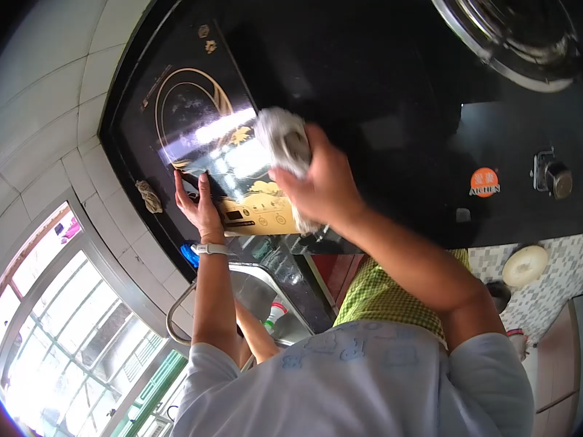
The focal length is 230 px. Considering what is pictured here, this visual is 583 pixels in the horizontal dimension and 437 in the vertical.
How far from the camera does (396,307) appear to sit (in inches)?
13.84

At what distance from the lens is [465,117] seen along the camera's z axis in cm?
41.3

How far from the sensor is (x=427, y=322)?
29.9cm

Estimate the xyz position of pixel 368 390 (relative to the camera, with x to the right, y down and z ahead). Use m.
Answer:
(0.067, 0.156, 0.150)

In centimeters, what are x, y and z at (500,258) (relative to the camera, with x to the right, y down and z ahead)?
(122.5, 23.1, 87.5)

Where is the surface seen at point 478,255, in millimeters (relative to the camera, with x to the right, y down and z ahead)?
(1094, 214, 965)

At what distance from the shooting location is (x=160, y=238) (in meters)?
0.769

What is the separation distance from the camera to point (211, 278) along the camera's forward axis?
37.5cm

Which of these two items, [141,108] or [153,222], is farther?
[153,222]

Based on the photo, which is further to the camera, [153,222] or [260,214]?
[153,222]

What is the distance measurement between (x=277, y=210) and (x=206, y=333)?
9.28 inches

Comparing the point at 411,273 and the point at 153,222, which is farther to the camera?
the point at 153,222

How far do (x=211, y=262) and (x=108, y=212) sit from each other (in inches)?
22.06

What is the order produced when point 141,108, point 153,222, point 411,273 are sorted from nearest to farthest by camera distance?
point 411,273 < point 141,108 < point 153,222

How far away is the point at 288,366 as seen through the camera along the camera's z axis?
0.706ft

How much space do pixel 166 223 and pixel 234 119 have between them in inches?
25.34

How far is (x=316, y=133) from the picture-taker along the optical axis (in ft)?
0.760

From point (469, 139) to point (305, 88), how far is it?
70.0 cm

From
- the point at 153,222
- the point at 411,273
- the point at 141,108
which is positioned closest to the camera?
the point at 411,273

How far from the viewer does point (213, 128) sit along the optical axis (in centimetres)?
30.3

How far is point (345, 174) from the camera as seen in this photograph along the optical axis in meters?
0.226

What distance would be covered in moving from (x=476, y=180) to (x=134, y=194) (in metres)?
0.948

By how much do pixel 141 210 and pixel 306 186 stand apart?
757 mm
